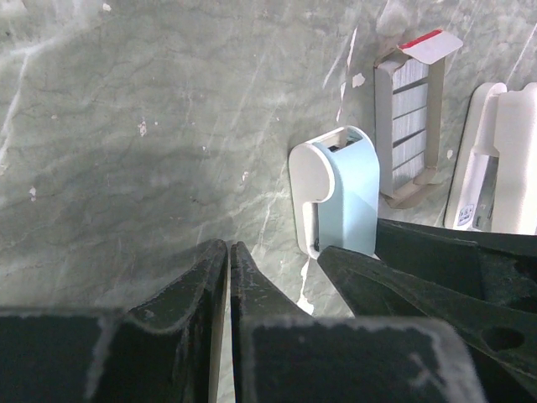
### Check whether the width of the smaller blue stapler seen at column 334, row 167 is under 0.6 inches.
no

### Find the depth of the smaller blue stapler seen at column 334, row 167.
approx. 5.5 inches

